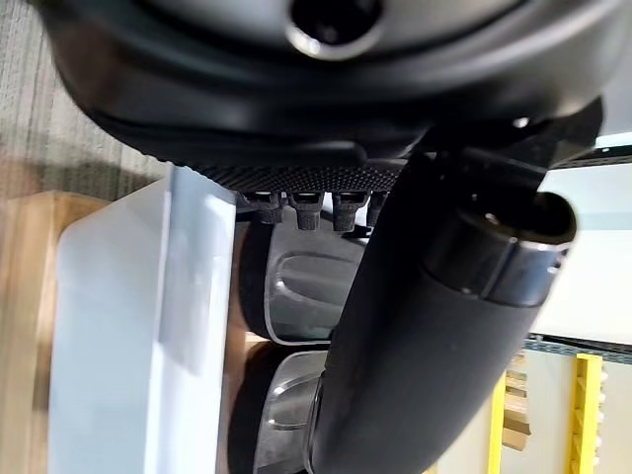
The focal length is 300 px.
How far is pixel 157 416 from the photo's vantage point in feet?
0.511

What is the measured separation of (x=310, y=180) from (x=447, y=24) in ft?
0.160

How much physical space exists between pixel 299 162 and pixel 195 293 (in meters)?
0.112

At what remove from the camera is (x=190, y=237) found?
14.9cm

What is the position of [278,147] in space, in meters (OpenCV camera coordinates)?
(-0.010, -0.020, 0.057)

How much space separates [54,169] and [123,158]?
10.8cm

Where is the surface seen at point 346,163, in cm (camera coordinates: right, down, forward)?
(0.3, -1.8, 6.1)

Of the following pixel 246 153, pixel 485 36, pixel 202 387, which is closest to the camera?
pixel 485 36

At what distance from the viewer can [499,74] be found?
41mm

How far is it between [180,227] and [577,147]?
0.505 ft

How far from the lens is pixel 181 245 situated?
0.149m

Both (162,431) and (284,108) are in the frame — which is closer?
(284,108)

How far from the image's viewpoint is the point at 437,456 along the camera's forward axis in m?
0.064

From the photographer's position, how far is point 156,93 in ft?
0.158

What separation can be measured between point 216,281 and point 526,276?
13.7 cm

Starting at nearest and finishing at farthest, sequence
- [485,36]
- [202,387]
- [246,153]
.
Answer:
[485,36] → [246,153] → [202,387]

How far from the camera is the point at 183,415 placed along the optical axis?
15.0 cm

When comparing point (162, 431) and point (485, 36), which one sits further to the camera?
point (162, 431)

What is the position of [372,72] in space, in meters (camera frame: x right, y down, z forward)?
(0.006, -0.025, 0.042)

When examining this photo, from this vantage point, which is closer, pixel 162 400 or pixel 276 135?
pixel 276 135

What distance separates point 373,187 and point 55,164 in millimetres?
609

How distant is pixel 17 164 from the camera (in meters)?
0.438

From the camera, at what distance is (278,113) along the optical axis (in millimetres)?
49
